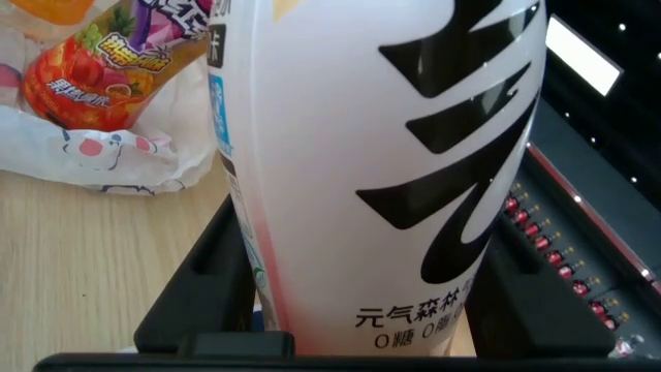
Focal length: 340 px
The distance of the white bottle at (392,177) from the spot at (162,65) is about 210 millimetres.
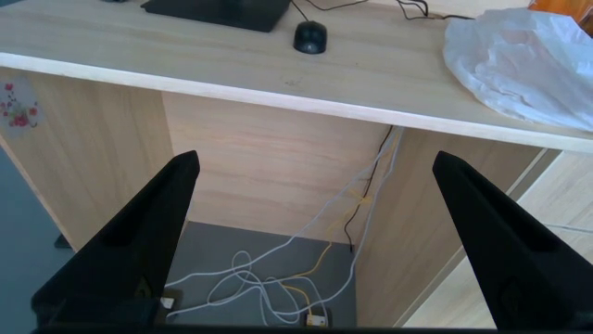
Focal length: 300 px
The distance of the bag at (520,56) from the spot at (322,265) is about 990 millimetres.
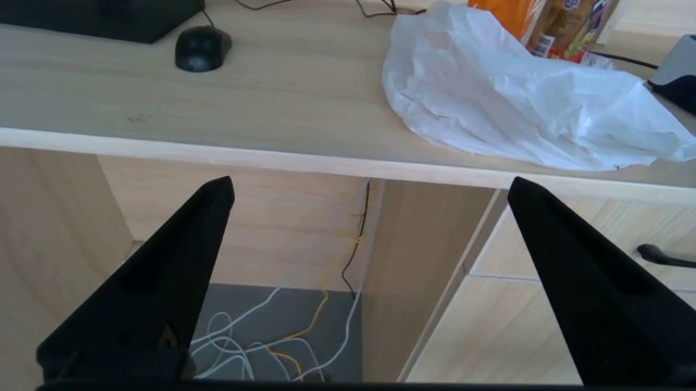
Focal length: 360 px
The distance of the spot at (28,197) from the spot at (436,60) is about 791 millimetres.
